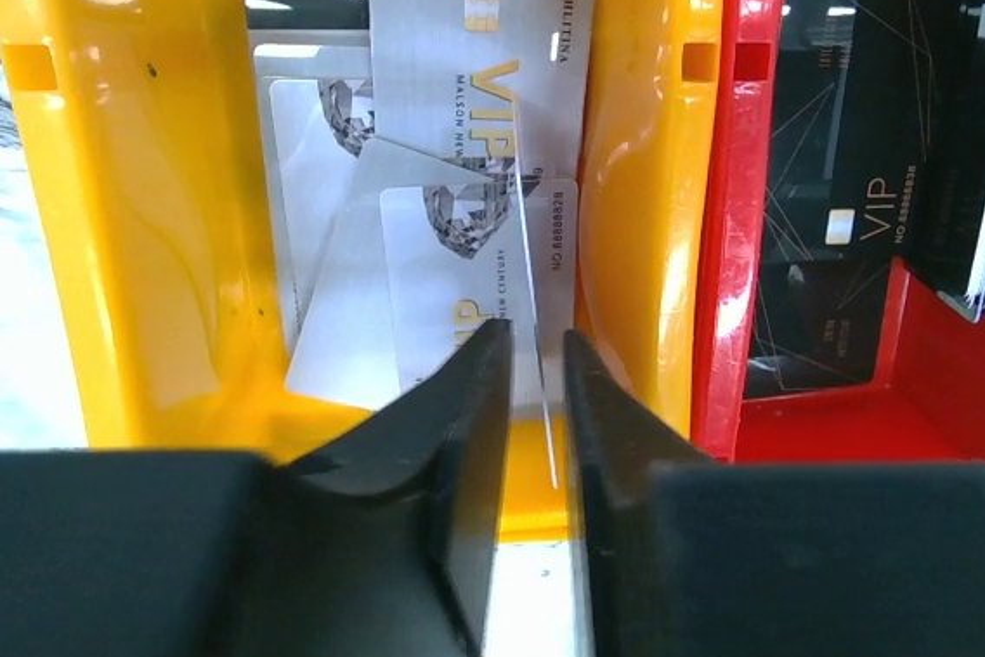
**Which way should the camera turn, left or right, for the red bin at (729, 184) to leave the frame before whatever is at the centre of the current view does?**
left

**Turning the camera which way, left or right, would succeed in moving the yellow bin at (139, 184) toward the centre of the frame?**
left

**Right or left: which direction should I push the yellow bin at (139, 184) to close its gap with the photo's centre line?**
right

**Right or left: which direction should I push the red bin at (729, 184) to widen its gap from the photo's centre line?**
right

